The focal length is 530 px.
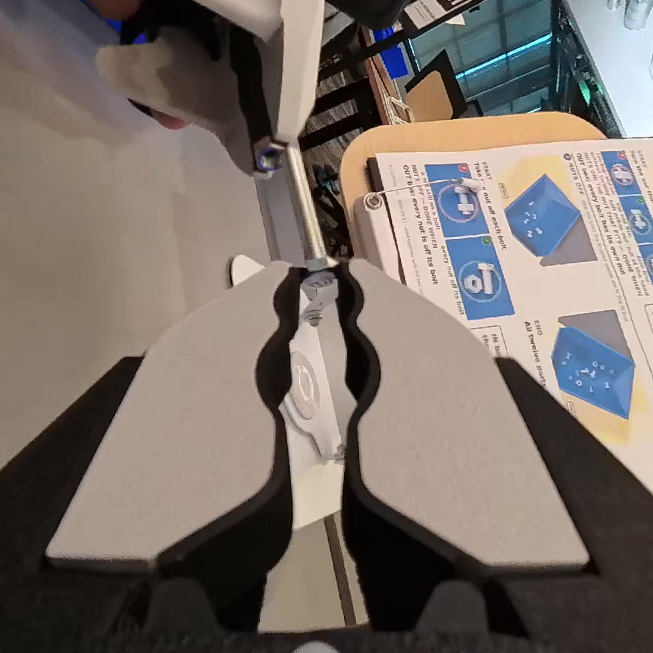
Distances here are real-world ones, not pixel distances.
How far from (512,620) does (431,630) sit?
10 millimetres

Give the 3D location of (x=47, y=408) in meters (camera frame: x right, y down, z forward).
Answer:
(-0.123, 0.035, 0.235)

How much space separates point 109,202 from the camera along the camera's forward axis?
31.5 cm

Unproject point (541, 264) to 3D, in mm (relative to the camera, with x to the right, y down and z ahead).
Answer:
(158, -47, 393)

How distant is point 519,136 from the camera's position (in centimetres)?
42.7

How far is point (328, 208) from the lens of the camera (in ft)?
11.128

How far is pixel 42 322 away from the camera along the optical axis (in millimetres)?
244

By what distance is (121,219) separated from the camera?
1.051ft

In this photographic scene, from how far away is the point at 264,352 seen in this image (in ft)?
0.315

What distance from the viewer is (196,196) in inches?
16.44

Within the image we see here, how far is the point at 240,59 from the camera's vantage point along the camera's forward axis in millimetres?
184

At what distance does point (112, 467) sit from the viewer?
7.5 centimetres

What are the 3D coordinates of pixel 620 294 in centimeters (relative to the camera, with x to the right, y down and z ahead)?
(21.7, -2.6, 39.7)
